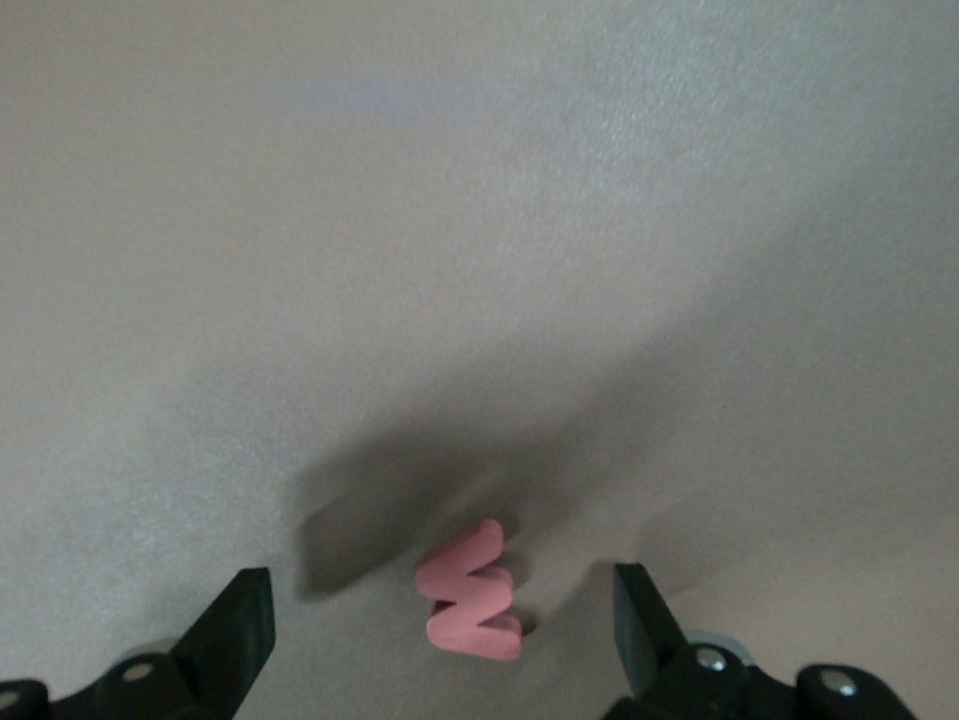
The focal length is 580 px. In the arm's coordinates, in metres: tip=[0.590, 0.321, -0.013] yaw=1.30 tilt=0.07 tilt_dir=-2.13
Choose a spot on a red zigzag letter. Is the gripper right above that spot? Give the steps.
Red zigzag letter: at (471, 623)
Where the gripper would land: (444, 573)
Gap right in the picture ≈ 0.009 m
Gap up in the picture ≈ -0.006 m
Picture right, in the arm's axes = (cos(yaw), sin(yaw)) = (cos(1.30), sin(1.30)) = (0.267, 0.964)
Picture up, in the arm's axes = (-sin(yaw), cos(yaw)) = (-0.964, 0.267)
Move = gap right × picture right + gap up × picture up = 0.009 × (0.267, 0.964) + (-0.006) × (-0.964, 0.267) = (0.008, 0.007) m
Goal = tip + move = (0.590, 0.321) + (0.008, 0.007) = (0.598, 0.328) m
Distance to move = √(0.008² + 0.007²) = 0.011 m
Lined up (within 0.02 m)? 0.011 < 0.02, so yes
